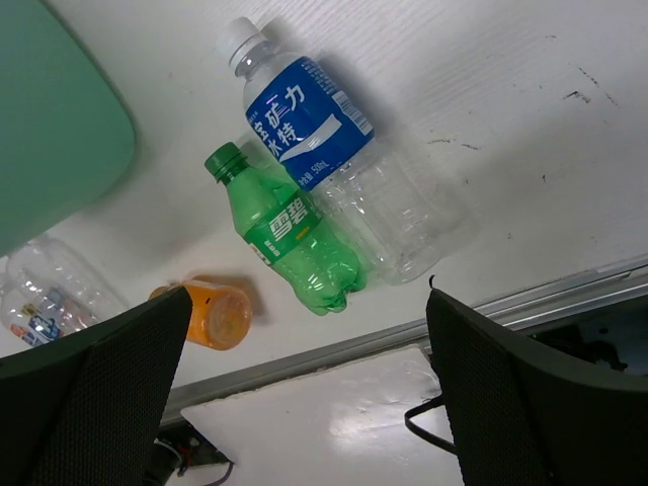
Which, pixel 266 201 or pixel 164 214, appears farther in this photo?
pixel 164 214

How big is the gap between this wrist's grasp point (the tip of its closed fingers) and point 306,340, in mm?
300

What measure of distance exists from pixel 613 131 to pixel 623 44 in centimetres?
5.0

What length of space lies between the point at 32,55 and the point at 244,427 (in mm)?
492

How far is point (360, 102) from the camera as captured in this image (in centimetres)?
28.8

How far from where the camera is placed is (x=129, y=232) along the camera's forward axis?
1.439 feet

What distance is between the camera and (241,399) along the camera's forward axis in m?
0.527

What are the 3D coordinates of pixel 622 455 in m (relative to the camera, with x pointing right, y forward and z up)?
(0.042, 0.056, -0.029)

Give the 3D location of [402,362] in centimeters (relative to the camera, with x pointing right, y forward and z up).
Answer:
(7.9, 40.2, -11.6)

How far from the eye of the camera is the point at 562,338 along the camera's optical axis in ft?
1.050

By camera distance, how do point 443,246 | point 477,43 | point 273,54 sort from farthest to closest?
point 443,246
point 273,54
point 477,43

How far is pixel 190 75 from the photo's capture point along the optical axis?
0.319m

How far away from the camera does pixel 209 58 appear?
307 millimetres

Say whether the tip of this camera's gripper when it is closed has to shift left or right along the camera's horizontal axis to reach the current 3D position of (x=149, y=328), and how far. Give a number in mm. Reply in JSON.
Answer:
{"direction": "left", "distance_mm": 45}

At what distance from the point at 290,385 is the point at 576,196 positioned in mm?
359

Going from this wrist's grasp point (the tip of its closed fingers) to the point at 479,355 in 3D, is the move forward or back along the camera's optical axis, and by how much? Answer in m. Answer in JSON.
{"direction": "back", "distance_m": 0.052}

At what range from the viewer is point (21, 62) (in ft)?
0.924

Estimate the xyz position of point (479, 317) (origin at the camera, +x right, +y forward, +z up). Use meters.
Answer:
(0.043, 0.109, -0.019)

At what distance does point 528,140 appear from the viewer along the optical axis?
10.50 inches

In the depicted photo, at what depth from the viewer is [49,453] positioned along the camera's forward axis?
0.243 ft

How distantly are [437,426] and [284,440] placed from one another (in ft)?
0.736

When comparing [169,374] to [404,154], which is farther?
[404,154]

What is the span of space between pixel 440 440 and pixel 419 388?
0.247ft

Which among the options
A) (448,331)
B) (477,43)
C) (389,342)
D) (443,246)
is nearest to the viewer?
(448,331)

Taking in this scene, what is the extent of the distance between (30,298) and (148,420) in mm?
518

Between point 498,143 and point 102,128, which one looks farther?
point 102,128

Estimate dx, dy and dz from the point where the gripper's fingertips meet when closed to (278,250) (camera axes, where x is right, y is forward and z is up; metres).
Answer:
(-0.029, 0.158, 0.015)
